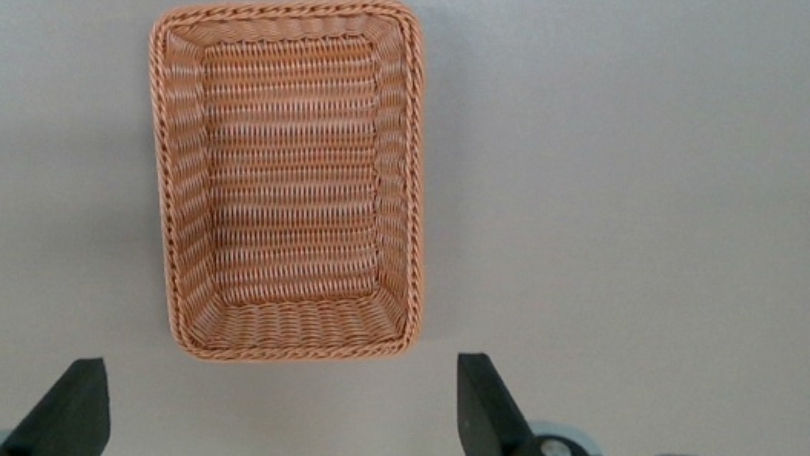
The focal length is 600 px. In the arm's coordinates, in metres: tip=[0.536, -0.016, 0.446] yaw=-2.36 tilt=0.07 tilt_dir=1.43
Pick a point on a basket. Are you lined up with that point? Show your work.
Basket: pixel (286, 102)
Going straight down, the gripper lands at: (333, 138)
Error right in the picture ~ -0.047 m
Error up in the picture ~ 0.037 m
Picture right, in the arm's axes = (cos(yaw), sin(yaw)) = (cos(-2.36), sin(-2.36)) = (-0.710, -0.704)
Picture up, in the arm's axes = (-sin(yaw), cos(yaw)) = (0.704, -0.710)
Move = error right * picture right + error up * picture up = -0.047 * (-0.710, -0.704) + 0.037 * (0.704, -0.710) = (0.059, 0.007) m
Target = tip + move = (0.536, -0.016) + (0.059, 0.007) = (0.595, -0.009) m
Length of the move = sqrt(0.059**2 + 0.007**2) = 0.059 m
Lined up (within 0.02 m)? 0.059 >= 0.02, so no
